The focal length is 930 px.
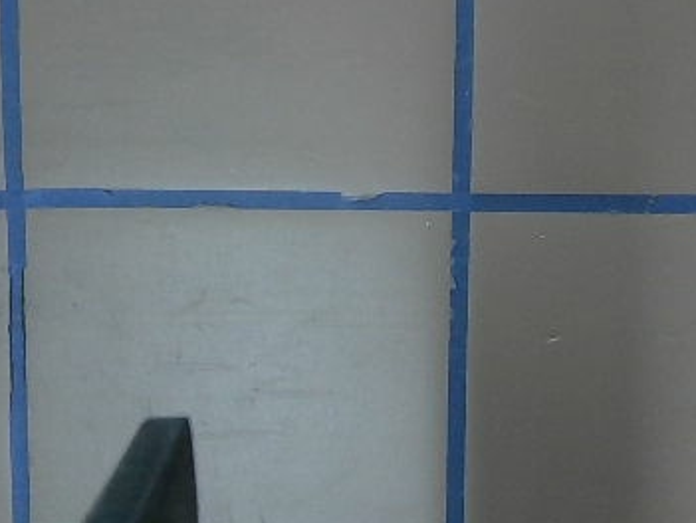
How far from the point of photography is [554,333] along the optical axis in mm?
494

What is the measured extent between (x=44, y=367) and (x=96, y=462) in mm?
60

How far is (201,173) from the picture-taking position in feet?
1.636

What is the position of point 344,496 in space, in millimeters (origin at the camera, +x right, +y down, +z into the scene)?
(-2, 128, 517)

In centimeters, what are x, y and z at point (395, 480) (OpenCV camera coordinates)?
(2.6, 11.9, 51.3)

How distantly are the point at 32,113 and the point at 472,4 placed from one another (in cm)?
24.0

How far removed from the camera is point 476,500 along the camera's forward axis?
0.510 meters

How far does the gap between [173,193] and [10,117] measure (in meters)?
0.095

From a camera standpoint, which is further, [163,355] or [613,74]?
[163,355]

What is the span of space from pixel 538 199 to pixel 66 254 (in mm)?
255

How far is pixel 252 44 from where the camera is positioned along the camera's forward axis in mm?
487

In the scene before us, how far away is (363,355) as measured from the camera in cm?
50.5

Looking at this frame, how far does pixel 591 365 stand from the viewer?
1.623 feet

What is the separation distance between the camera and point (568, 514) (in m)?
0.507

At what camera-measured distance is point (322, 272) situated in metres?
0.500

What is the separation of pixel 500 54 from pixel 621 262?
12.7cm

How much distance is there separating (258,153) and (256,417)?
0.143 m

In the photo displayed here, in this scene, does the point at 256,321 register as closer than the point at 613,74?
No

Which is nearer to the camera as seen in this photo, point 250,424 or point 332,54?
point 332,54

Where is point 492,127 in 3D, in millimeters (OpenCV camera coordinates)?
(76, -70, 482)

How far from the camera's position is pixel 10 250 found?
513mm
